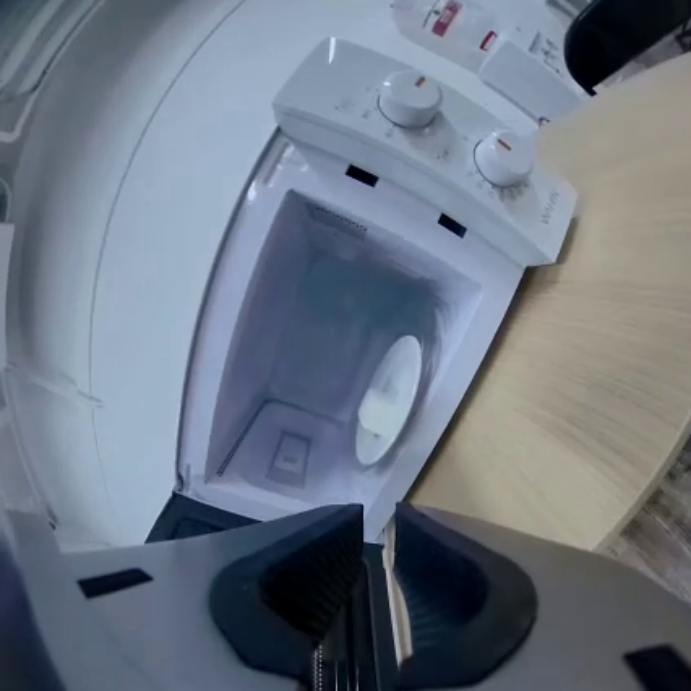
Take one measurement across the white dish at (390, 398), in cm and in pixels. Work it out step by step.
Real size ~ 14.7 cm
Opposite edges: (360, 462), (417, 340)
Apparent size = sqrt((417 - 360)**2 + (462 - 340)**2) = 135 px
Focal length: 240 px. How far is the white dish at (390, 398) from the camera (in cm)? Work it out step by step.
Depth = focal length * real size / apparent size = 240 * 14.7 / 135 = 26.1 cm
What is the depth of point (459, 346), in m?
0.206
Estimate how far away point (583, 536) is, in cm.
9.5
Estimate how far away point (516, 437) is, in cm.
16.6
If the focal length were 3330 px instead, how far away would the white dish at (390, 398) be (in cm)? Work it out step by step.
Depth = focal length * real size / apparent size = 3330 * 14.7 / 135 = 362.6 cm
